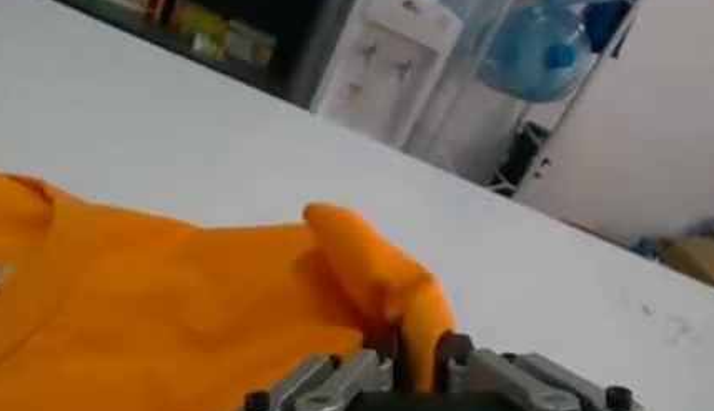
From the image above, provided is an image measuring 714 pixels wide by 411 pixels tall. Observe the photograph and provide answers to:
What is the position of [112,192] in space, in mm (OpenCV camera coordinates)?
(-149, -8, 345)

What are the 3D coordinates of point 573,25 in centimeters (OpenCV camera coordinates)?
(62.6, -51.8, 153.9)

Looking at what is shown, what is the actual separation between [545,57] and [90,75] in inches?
49.59

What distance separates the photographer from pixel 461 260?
472 millimetres

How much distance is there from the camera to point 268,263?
0.28 metres

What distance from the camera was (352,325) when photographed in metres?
0.27

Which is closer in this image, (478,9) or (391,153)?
(391,153)

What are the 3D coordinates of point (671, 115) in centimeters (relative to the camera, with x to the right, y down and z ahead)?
(121.5, -34.7, 202.4)

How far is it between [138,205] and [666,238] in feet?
7.92

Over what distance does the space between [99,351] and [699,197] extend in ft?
8.24

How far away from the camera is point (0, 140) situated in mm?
342

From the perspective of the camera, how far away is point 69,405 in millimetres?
211

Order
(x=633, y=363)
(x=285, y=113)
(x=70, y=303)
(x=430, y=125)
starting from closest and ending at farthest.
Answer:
1. (x=70, y=303)
2. (x=633, y=363)
3. (x=285, y=113)
4. (x=430, y=125)

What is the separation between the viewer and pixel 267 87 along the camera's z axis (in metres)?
1.68

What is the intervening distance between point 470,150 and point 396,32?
0.72 meters

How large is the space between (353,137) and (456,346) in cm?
40.6

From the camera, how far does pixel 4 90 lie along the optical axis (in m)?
0.39

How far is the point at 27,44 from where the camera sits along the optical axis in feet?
1.51

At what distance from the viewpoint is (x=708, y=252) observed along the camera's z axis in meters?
2.12

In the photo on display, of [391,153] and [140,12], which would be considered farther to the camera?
[140,12]

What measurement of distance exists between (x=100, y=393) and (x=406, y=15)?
1.37m

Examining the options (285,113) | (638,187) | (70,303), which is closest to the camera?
(70,303)

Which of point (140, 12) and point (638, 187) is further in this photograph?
point (638, 187)
